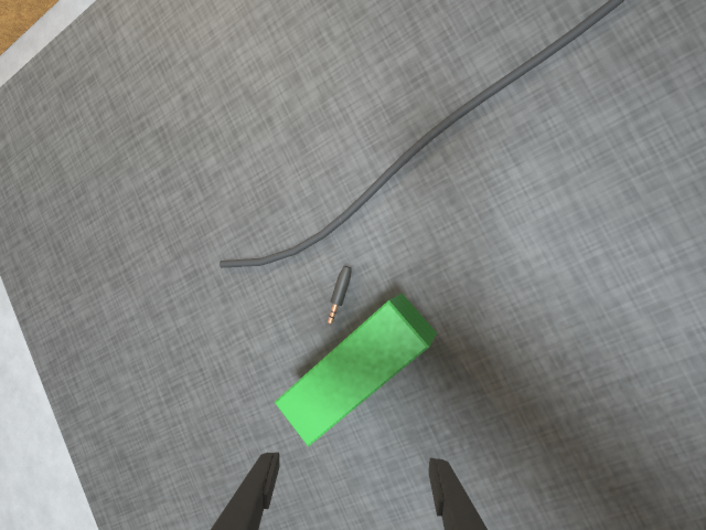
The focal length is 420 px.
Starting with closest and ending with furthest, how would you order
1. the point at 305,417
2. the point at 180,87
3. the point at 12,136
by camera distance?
1. the point at 305,417
2. the point at 180,87
3. the point at 12,136

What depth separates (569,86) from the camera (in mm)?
236

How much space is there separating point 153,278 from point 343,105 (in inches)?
7.59

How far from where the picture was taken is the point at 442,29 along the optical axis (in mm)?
256

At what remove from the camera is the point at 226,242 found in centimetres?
30.5

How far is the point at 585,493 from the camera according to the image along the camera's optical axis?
0.241 m

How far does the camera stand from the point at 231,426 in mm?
310

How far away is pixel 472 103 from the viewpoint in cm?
24.7

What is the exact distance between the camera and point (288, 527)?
29.9 cm

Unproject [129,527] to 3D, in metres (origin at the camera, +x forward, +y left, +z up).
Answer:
(0.342, 0.180, -0.211)

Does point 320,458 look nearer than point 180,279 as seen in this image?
Yes

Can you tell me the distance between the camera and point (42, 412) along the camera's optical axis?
1.199 m

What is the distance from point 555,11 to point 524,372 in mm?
206

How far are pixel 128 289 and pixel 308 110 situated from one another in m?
0.198

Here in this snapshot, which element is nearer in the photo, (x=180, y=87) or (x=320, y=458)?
(x=320, y=458)

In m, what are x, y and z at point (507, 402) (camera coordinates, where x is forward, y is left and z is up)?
(0.252, -0.092, -0.082)

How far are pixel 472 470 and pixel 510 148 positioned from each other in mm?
195
